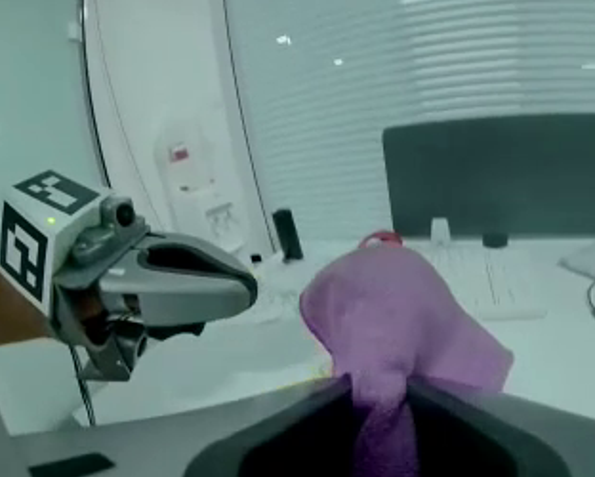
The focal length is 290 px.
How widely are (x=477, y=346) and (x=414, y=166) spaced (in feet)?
1.62

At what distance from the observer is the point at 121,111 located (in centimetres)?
152.4

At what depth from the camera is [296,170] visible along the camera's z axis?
72.8 cm

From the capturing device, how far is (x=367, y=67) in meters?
0.54

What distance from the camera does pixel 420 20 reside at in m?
0.45

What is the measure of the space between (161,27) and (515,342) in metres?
2.22

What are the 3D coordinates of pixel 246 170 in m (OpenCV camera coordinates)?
(-0.141, -0.183, 0.795)

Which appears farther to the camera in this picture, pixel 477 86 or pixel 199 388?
pixel 477 86

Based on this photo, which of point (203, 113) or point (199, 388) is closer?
point (199, 388)

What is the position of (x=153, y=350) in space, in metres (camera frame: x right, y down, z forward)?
(-0.236, 0.175, 0.449)

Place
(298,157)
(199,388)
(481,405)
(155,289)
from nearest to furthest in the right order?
(481,405)
(155,289)
(199,388)
(298,157)

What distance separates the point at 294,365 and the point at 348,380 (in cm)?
26.9

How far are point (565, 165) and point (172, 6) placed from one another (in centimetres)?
222.8

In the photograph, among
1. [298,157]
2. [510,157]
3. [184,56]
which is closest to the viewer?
[510,157]

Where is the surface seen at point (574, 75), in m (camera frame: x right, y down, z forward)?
(0.486, -0.311, 0.325)

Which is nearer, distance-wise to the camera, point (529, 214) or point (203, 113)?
point (529, 214)

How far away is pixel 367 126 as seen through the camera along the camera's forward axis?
1.930ft

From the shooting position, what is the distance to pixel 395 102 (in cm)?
53.6

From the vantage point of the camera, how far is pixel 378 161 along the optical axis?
603 millimetres

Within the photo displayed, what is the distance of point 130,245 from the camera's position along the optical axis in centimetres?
22.3

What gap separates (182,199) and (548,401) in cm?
189.0

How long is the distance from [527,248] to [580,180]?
0.560ft

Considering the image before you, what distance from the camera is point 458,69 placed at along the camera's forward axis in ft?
1.46
